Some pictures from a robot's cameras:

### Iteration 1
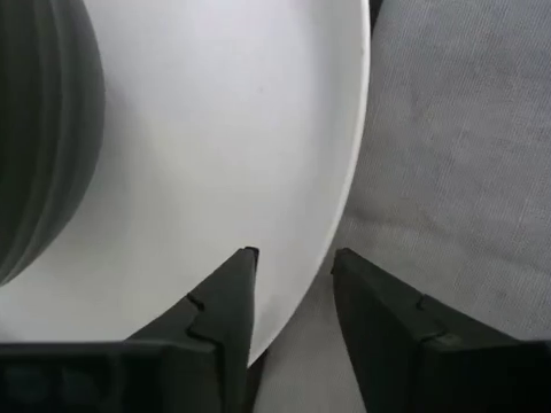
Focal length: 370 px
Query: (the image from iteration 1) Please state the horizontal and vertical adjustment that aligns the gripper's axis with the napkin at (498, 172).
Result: Right 0.054 metres; up 0.028 metres.

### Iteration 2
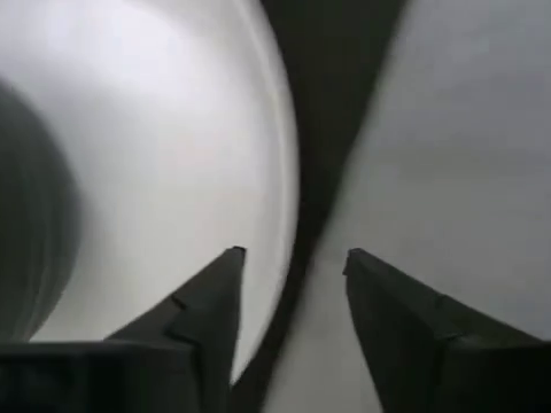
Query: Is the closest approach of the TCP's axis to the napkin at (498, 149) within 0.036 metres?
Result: Nope.
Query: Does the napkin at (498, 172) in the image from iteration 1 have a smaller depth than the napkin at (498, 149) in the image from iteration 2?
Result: Yep.
